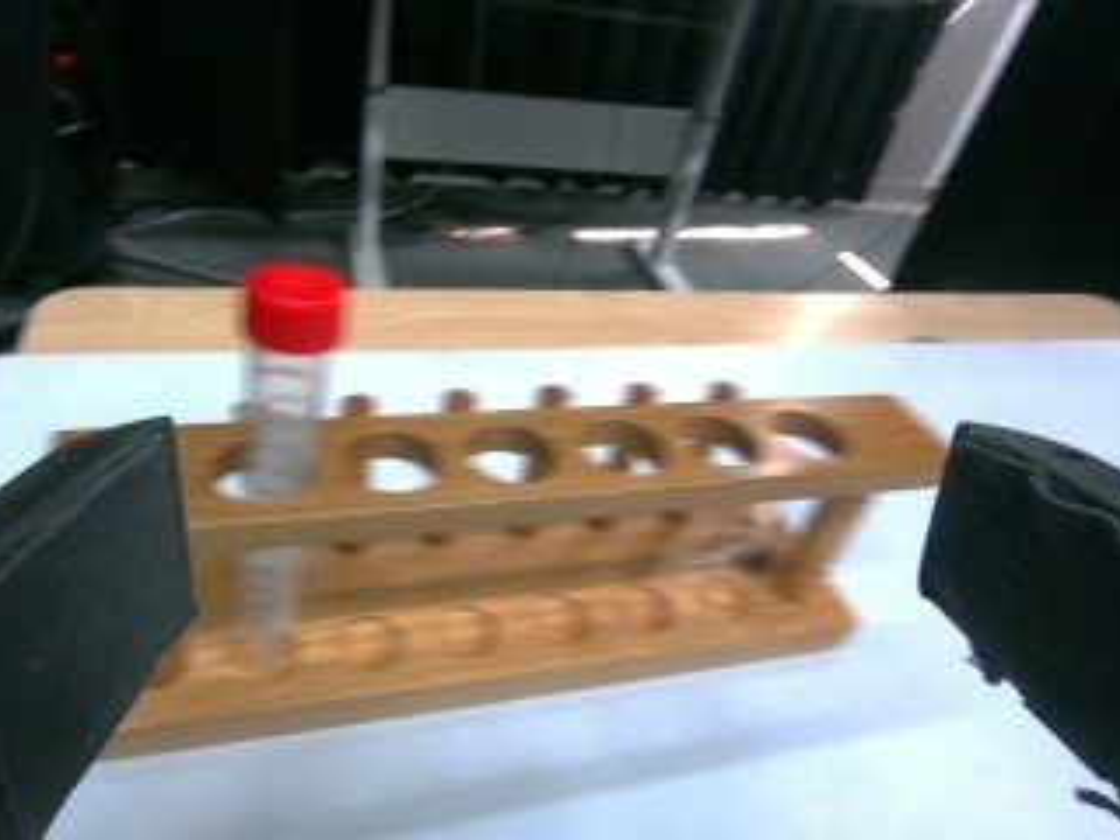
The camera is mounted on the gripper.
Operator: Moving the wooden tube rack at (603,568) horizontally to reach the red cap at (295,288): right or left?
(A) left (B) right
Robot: (A) left
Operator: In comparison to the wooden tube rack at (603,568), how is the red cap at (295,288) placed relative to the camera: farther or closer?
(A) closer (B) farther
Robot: (A) closer
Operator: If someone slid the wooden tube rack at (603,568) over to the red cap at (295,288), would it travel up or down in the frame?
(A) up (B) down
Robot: (A) up
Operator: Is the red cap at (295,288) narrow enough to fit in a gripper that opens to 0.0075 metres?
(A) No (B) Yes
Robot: (A) No
